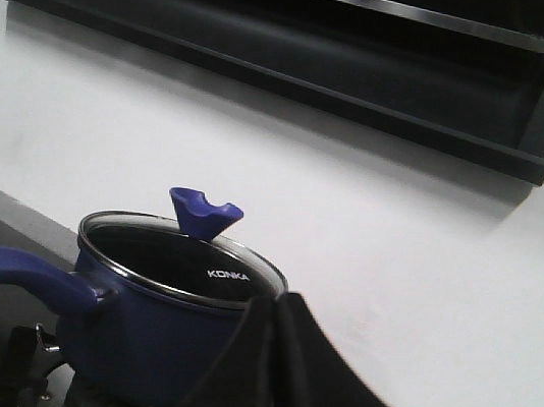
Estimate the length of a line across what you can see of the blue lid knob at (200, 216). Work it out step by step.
Actual size ≈ 3.1 cm
Opposite edges: (192, 237), (207, 201)
Size in the image = √((207 − 192)² + (237 − 201)²) = 39 px
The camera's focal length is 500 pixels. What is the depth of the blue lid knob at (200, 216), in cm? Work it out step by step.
Depth = focal length × actual size / size in the image = 500 × 3.1 / 39 = 39.7 cm
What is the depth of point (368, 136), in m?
0.605
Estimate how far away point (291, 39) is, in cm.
61.1
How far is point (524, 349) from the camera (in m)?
0.541
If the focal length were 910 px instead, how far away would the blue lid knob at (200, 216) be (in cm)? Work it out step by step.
Depth = focal length × actual size / size in the image = 910 × 3.1 / 39 = 72.3 cm
